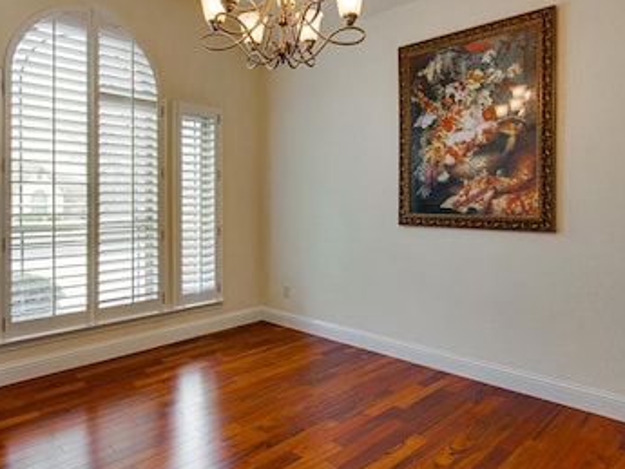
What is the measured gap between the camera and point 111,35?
349 centimetres

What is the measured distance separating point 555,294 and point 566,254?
0.26 metres

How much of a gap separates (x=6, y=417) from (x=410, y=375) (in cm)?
264

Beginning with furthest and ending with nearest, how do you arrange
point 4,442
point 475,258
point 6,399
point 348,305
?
point 348,305
point 475,258
point 6,399
point 4,442

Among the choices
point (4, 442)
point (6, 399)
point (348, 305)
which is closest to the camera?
point (4, 442)

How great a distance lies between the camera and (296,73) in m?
4.55

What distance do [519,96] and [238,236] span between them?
267cm

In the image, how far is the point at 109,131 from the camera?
3513mm

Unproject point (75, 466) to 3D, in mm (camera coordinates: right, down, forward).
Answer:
(-1142, 1102, 2297)

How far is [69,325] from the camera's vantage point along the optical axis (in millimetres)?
3437

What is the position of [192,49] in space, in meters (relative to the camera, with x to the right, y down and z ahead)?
(-1.08, -1.66, 4.14)

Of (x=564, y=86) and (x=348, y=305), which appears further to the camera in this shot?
(x=348, y=305)

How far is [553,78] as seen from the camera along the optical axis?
10.4 feet

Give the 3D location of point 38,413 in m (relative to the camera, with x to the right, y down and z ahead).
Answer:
(-1.63, 1.06, 2.80)

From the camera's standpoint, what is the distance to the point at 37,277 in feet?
10.5

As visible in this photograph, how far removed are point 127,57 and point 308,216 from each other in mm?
2100

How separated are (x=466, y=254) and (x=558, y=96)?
1181 millimetres

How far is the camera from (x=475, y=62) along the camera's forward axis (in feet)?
11.3

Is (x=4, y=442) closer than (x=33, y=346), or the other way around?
(x=4, y=442)

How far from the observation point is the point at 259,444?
103 inches

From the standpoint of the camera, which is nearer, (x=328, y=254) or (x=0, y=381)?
(x=0, y=381)

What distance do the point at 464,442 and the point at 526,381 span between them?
904 millimetres

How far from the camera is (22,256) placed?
311 centimetres
